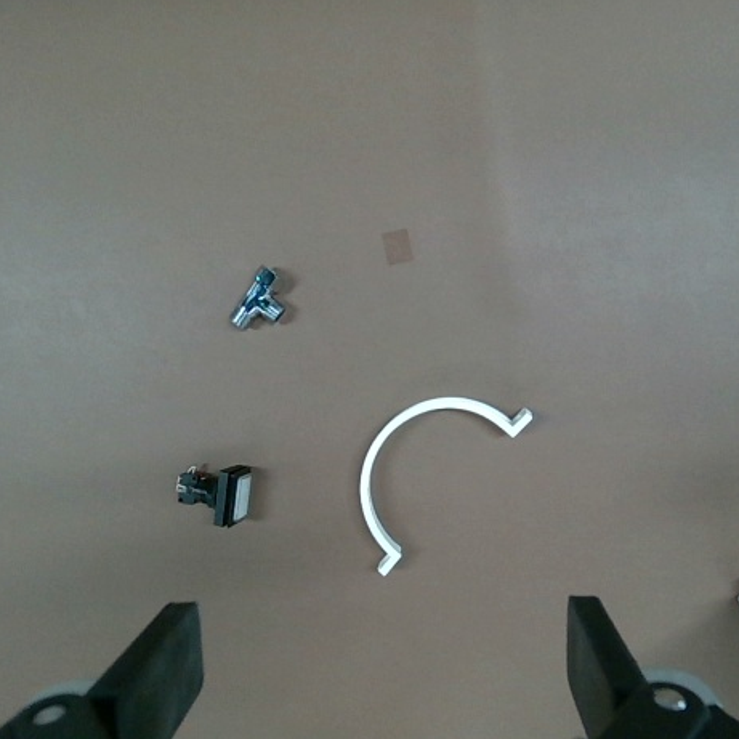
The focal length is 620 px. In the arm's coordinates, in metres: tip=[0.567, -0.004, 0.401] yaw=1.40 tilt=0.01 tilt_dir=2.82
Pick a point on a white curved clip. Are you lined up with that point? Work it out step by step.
White curved clip: pixel (444, 403)
Where the gripper would land: (415, 413)
Gap right in the image ≈ 0.027 m
Gap up in the image ≈ 0.009 m
Image right, in the arm's axes = (cos(yaw), sin(yaw)) = (cos(1.40), sin(1.40)) = (0.170, 0.985)
Image up, in the arm's axes = (-sin(yaw), cos(yaw)) = (-0.985, 0.170)
Move = gap right × image right + gap up × image up = 0.027 × (0.170, 0.985) + 0.009 × (-0.985, 0.170) = (-0.004, 0.028) m
New position = tip + move = (0.567, -0.004) + (-0.004, 0.028) = (0.563, 0.024) m
Distance to move = √((-0.004)² + 0.028²) = 0.028 m
Lined up (within 0.02 m)? 0.028 ≥ 0.02, so no
